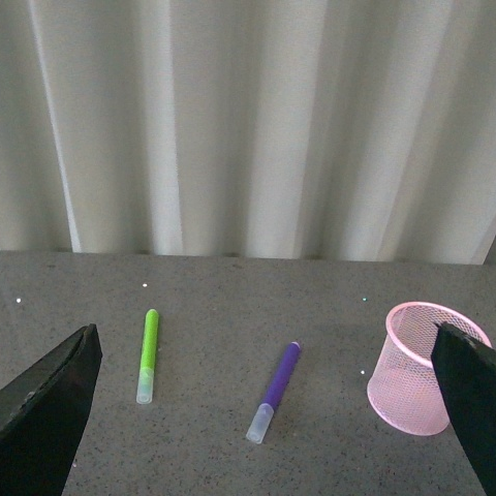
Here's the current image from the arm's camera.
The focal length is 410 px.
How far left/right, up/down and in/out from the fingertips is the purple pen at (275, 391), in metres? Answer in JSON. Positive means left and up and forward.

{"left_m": -0.045, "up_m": -0.265, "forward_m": 0.219}

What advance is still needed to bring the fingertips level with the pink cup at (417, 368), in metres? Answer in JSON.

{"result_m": 0.176}

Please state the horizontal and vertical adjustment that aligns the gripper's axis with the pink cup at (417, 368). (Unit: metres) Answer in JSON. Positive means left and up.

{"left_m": -0.156, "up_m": -0.189}

